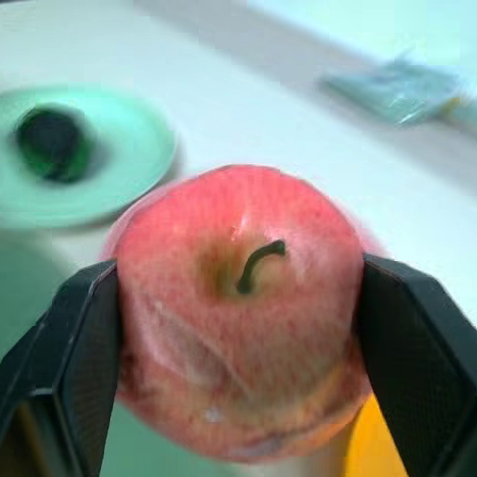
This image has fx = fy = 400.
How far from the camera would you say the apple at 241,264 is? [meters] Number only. 0.088
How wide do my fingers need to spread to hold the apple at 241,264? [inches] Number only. 2.0
